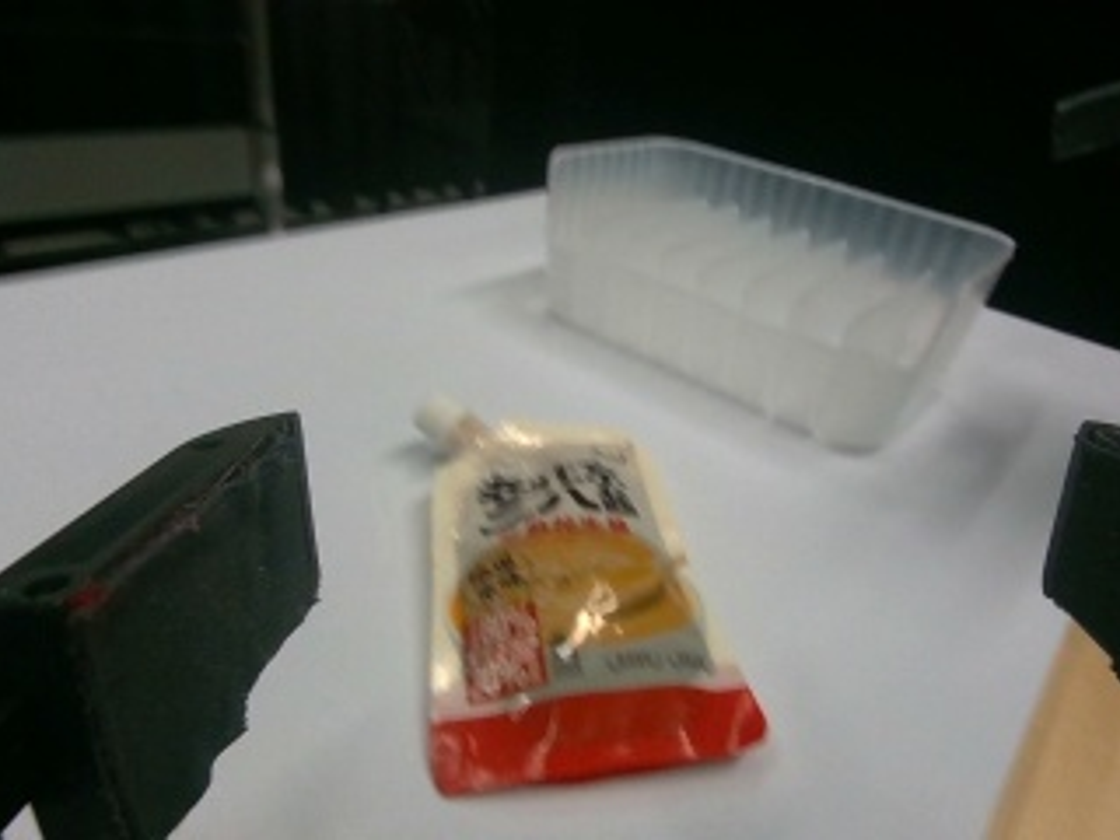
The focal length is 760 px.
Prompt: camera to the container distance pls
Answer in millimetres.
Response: 387mm

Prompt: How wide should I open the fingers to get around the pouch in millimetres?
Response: 87mm

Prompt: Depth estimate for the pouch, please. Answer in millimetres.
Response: 234mm

